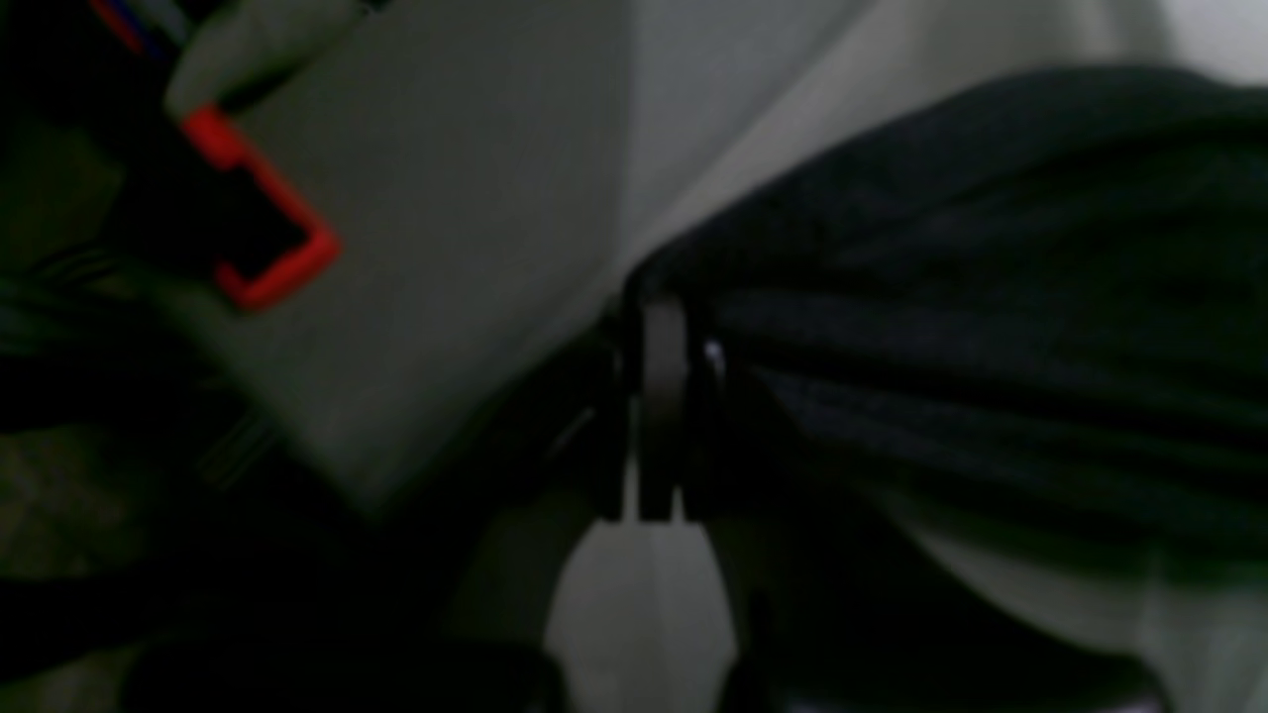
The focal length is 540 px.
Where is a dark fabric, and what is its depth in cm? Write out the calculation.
Position in the image: (979, 290)
Edge pixels: (947, 101), (947, 500)
Apparent size = 500 - 101 = 399 px
Actual size ≈ 12.2 cm
Distance = focal length × actual size / apparent size = 540 × 12.2 / 399 = 16.5 cm
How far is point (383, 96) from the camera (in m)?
0.161
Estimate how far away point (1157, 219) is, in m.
0.169
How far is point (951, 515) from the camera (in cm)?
16.2
